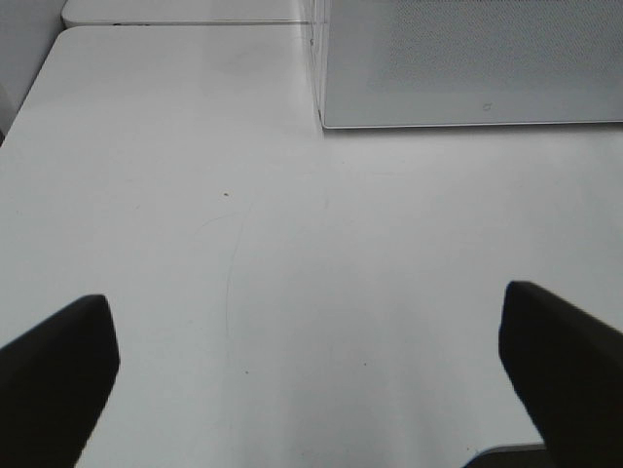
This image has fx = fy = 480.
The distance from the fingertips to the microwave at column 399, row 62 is 0.414 m.
